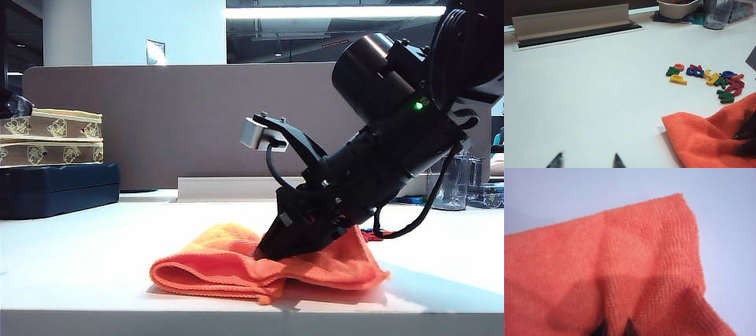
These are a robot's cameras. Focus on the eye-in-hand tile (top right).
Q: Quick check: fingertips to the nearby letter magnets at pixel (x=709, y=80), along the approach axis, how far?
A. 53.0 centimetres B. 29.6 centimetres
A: B. 29.6 centimetres
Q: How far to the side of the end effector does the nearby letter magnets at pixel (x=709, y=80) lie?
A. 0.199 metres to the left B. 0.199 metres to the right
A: B. 0.199 metres to the right
